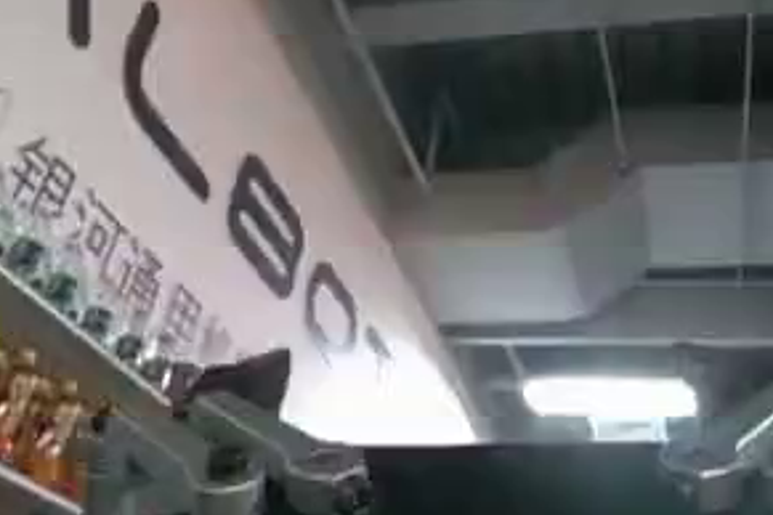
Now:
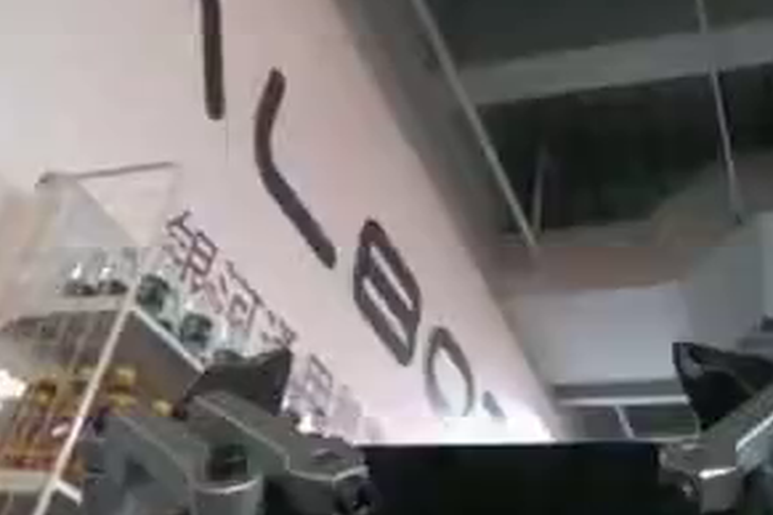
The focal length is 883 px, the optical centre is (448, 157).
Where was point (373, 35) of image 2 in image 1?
out of view
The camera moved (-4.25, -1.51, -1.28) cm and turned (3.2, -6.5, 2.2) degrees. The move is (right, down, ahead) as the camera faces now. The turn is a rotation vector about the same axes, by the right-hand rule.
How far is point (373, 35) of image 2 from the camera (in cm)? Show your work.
Match in image 1: out of view, so can't triangulate
Depth by eye ≈ 296.2 cm
